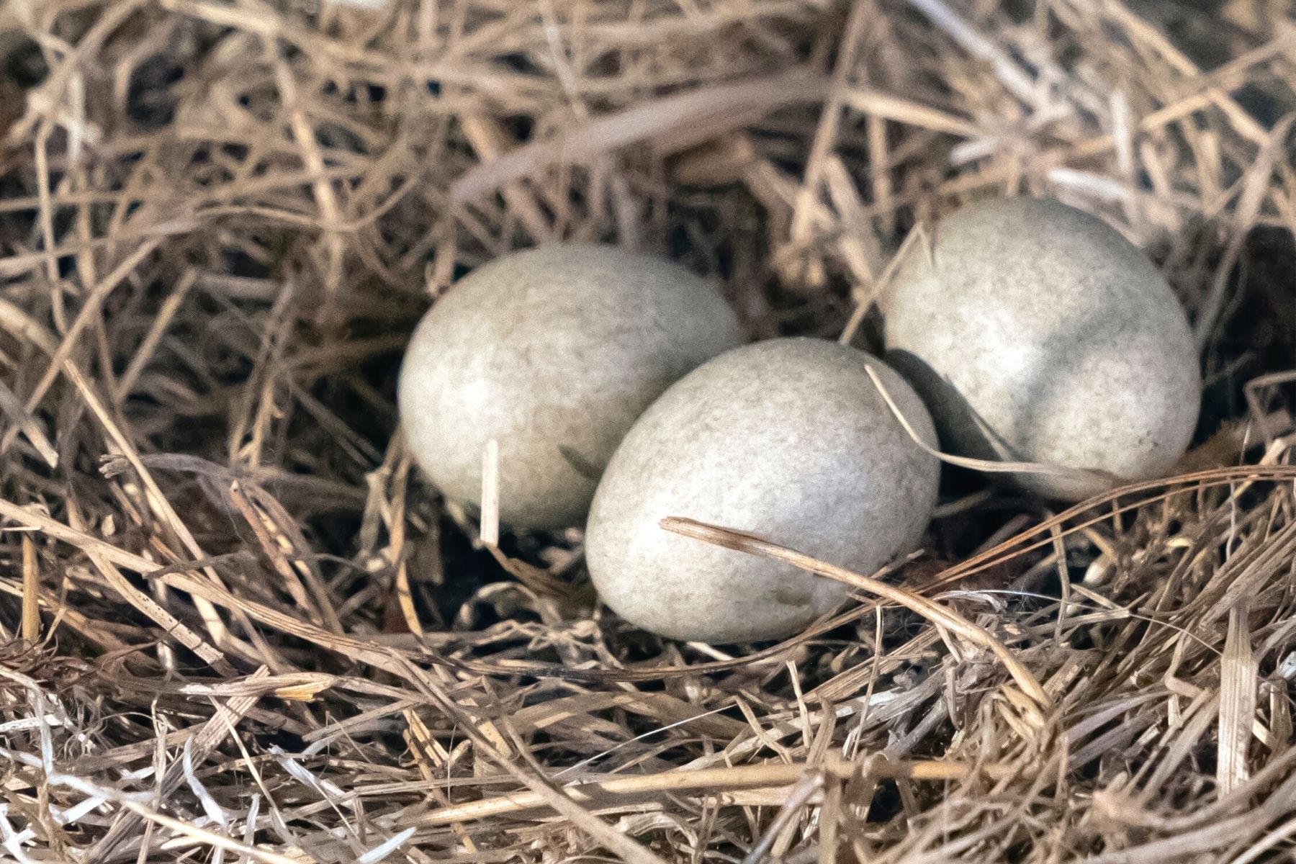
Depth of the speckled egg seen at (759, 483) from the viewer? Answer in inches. around 7 inches
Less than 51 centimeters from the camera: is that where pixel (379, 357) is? yes
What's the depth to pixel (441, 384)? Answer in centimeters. around 21 centimeters
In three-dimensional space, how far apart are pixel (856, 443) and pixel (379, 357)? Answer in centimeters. around 10 centimeters
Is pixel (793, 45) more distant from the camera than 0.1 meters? yes
